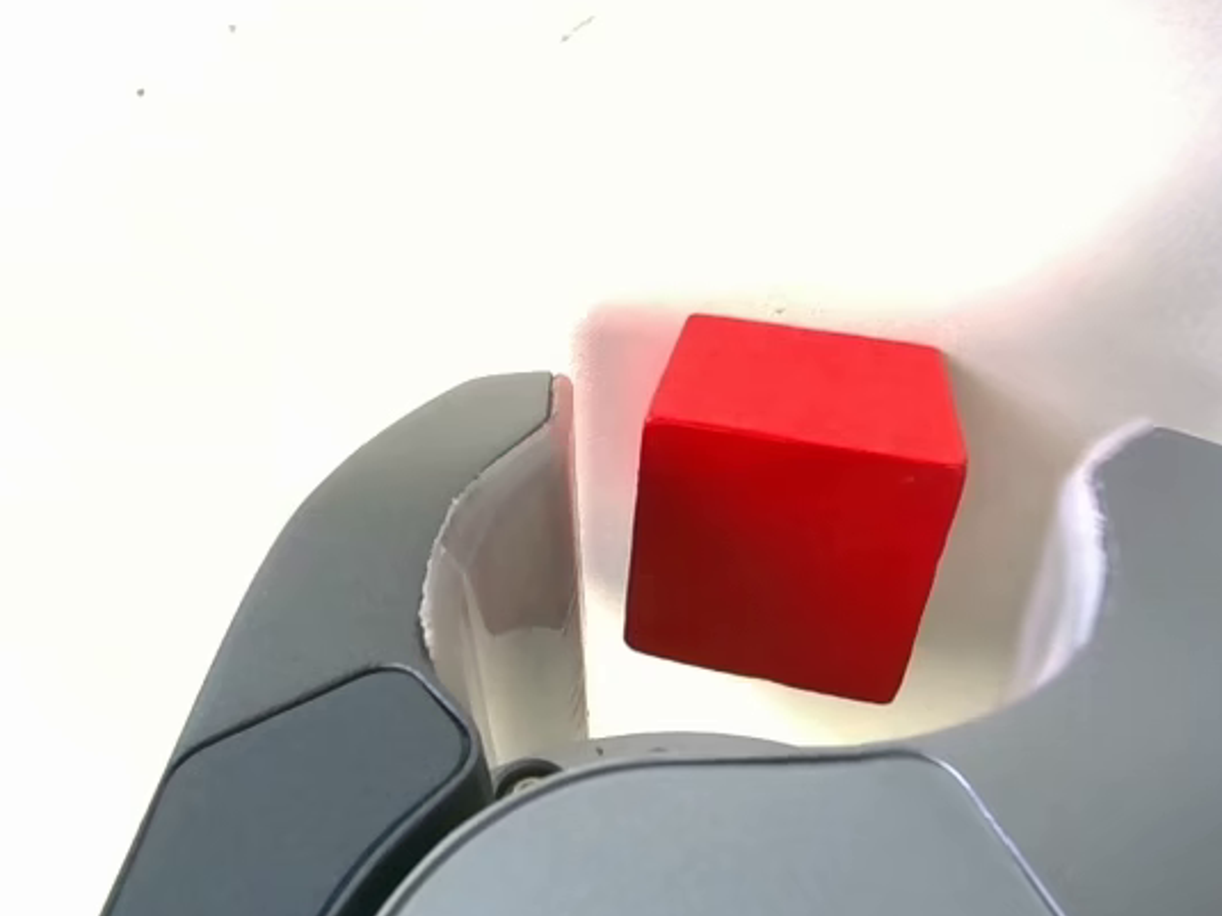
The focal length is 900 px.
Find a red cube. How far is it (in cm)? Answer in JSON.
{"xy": [798, 512], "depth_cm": 11.5}
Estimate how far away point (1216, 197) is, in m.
0.12
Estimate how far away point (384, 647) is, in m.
0.08
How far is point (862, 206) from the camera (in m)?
0.13
